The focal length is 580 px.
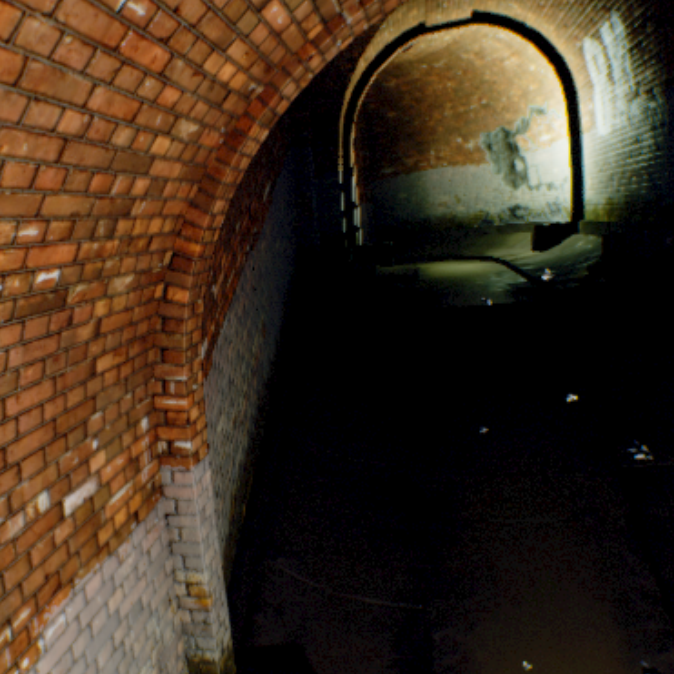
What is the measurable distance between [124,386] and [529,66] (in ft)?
42.2

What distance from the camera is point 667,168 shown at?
7.50 m

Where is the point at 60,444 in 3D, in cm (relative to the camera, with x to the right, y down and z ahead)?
(-117, 45, 229)

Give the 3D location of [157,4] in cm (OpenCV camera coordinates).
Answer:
(-52, -95, 162)

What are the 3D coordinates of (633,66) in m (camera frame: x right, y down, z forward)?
(3.99, -3.74, 8.85)

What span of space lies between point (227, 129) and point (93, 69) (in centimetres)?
125

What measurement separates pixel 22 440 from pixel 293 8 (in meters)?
1.98

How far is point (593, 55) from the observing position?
33.7ft

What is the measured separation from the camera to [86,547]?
2500 millimetres

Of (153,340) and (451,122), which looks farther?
(451,122)

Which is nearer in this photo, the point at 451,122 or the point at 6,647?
the point at 6,647

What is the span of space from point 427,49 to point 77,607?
1373cm

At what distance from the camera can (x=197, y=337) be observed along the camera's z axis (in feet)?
10.8

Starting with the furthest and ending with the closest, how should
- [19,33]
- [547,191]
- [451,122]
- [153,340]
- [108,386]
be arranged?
[451,122], [547,191], [153,340], [108,386], [19,33]

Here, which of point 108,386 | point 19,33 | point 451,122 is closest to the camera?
point 19,33

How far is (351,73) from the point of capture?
1147 cm

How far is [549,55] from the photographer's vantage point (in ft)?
38.4

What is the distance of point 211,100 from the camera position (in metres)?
2.41

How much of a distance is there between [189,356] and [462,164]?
14.3 metres

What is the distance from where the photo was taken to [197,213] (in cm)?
295

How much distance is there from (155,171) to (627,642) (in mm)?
4485

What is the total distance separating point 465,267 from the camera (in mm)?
12810

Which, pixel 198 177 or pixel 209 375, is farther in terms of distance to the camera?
pixel 209 375
